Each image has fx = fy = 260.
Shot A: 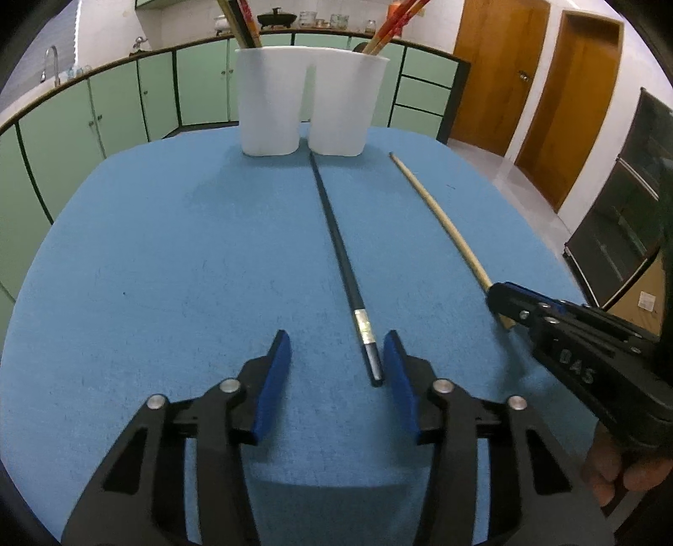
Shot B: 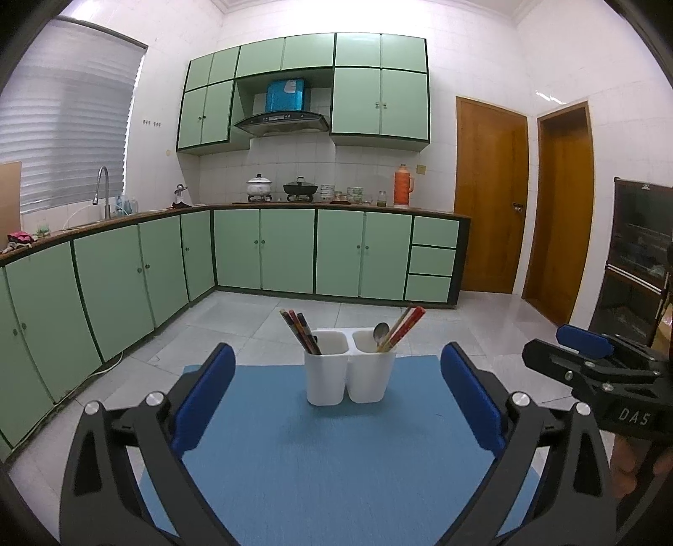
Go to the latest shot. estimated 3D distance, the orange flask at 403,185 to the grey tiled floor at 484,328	125.3 centimetres
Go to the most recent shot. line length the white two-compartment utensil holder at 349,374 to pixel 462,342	140.2 centimetres
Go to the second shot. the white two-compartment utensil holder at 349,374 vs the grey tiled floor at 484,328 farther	The grey tiled floor
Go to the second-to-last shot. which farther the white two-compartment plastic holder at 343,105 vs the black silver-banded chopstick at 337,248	The white two-compartment plastic holder
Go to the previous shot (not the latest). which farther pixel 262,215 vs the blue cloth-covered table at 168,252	Pixel 262,215
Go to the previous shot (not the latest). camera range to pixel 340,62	17.7 centimetres
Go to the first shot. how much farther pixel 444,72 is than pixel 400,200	100.2 centimetres
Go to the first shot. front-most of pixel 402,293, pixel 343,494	Pixel 343,494
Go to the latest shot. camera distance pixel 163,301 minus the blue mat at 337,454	113.6 centimetres
